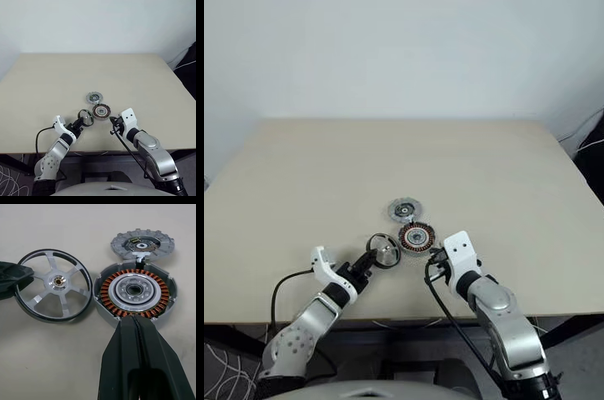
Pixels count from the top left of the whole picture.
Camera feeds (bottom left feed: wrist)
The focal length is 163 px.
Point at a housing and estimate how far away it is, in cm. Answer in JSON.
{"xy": [134, 291], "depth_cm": 17.9}
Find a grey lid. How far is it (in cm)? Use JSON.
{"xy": [142, 243], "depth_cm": 24.2}
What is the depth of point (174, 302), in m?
0.16
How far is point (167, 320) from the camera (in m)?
0.18
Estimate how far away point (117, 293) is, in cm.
17.6
